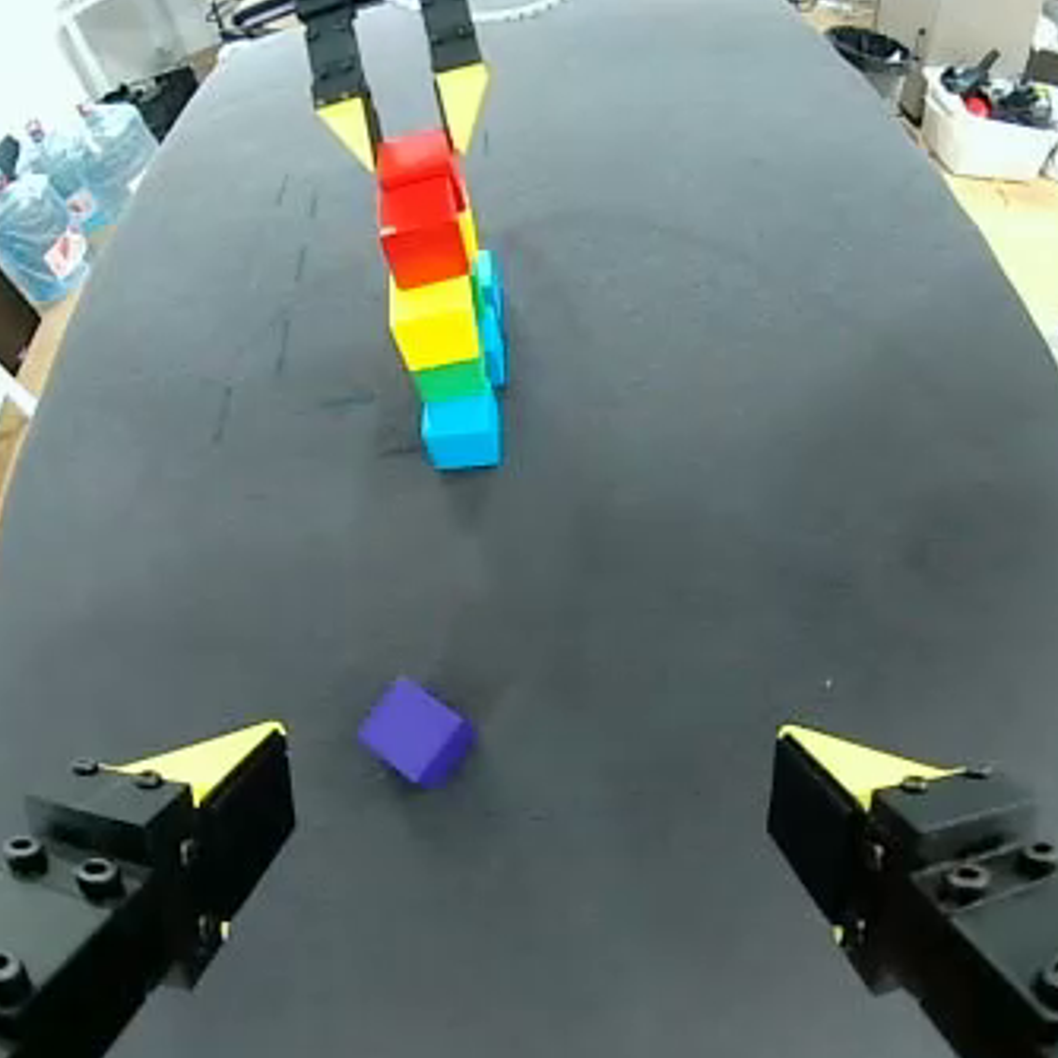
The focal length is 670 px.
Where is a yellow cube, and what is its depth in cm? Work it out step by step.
Position in the image: (429, 318)
Edge pixels: (390, 326), (476, 318)
Size in the image = √((476 - 390)² + (326 - 318)²) = 86 px
Real size ≈ 3.4 cm
Depth = focal length · real size / size in the image = 670 · 3.4 / 86 = 26.5 cm
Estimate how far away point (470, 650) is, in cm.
27.7
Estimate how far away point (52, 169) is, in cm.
154.0
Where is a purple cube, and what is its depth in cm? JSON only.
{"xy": [416, 733], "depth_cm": 23.5}
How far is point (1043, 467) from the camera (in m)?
0.28
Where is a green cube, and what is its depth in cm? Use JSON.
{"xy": [457, 381], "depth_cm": 28.7}
